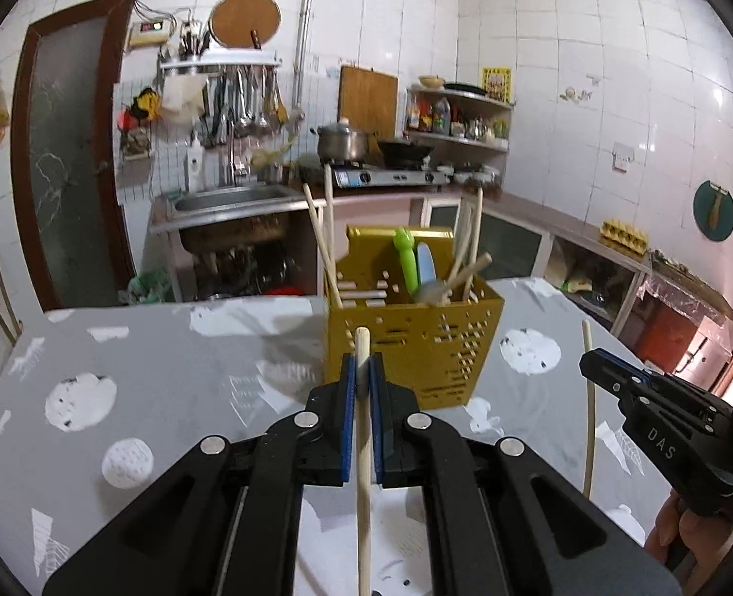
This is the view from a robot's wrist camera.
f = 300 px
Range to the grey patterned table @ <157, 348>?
0.31 m
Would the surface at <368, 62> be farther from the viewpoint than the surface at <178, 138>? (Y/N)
Y
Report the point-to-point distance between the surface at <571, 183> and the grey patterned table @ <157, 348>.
2.12 m
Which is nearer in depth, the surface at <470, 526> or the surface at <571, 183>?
the surface at <470, 526>
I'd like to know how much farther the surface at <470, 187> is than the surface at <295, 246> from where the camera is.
0.47 m
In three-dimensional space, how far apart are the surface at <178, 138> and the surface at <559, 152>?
2.17 m
